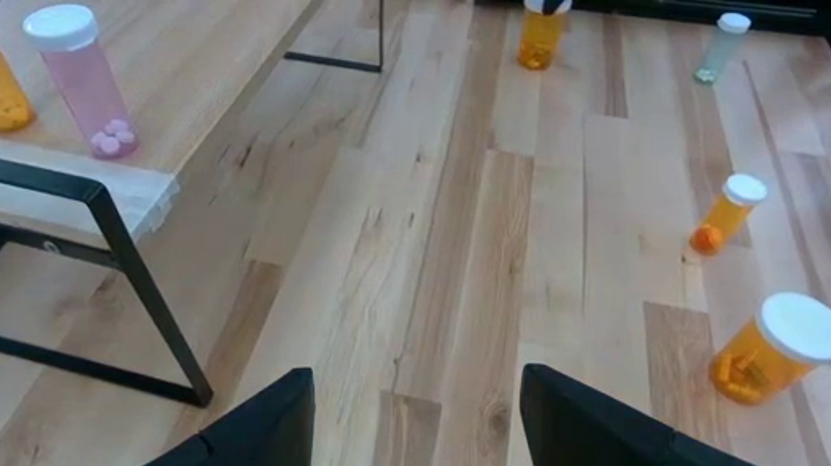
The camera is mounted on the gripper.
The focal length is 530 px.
In the end effector's own frame, reaching the small pink bottle at (61, 26) takes a move of 5 inches to the left, 3 inches up and 5 inches forward.
